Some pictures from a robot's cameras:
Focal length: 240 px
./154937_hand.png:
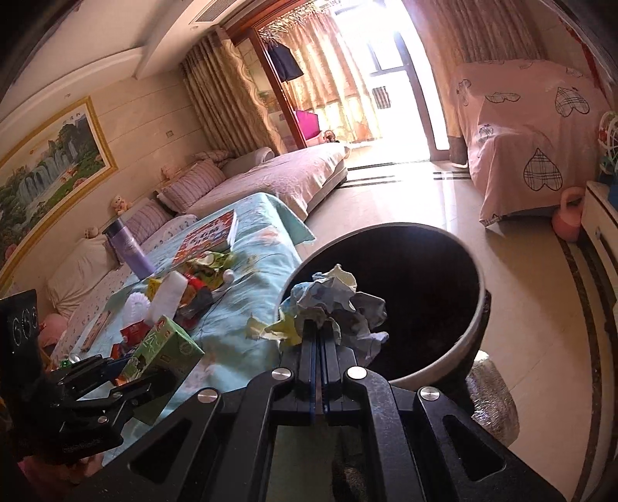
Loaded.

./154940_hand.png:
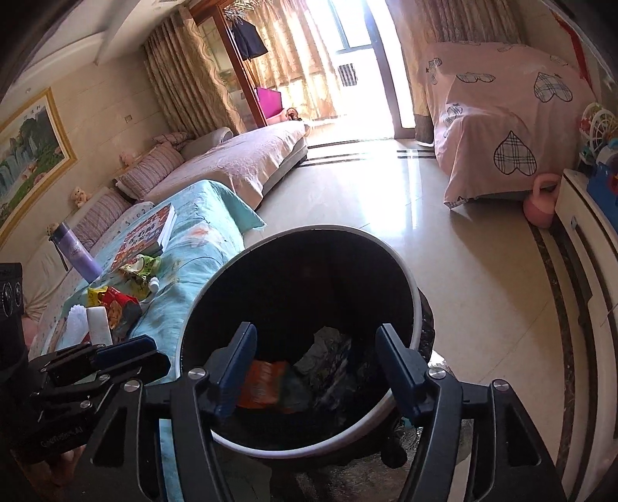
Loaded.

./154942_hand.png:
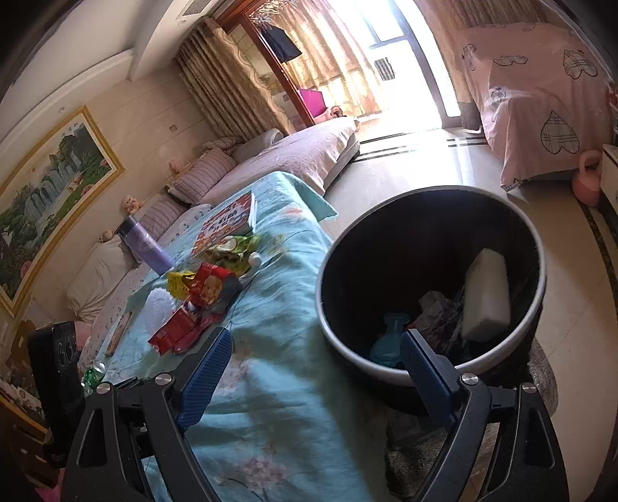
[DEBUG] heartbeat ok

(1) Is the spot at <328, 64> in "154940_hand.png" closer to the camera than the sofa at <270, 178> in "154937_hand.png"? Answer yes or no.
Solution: no
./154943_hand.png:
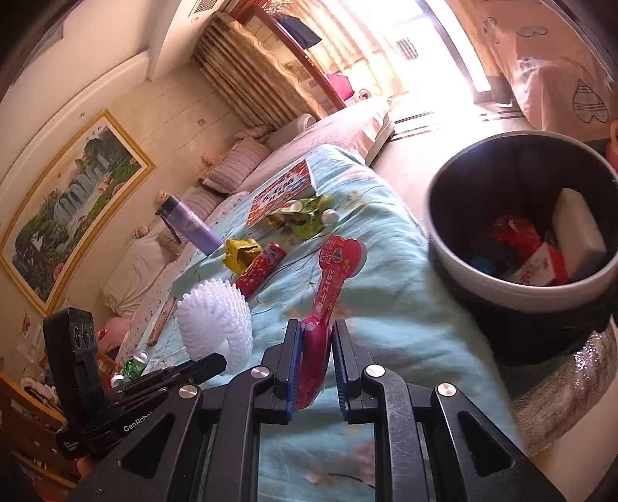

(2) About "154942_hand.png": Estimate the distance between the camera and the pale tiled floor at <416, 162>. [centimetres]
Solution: 139.7 cm
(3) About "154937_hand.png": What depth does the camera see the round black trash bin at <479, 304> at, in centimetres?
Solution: 14.2 cm
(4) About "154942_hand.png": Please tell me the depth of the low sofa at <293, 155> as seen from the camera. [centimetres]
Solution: 135.8 cm
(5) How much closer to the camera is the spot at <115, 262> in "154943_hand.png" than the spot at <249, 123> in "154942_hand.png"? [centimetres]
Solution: 52.3 cm
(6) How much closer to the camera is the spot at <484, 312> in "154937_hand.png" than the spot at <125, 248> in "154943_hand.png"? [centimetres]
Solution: 168.8 cm
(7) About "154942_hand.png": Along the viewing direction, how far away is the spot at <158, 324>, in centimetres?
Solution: 32.5 cm
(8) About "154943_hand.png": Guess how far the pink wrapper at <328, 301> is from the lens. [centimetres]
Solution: 11.7 cm
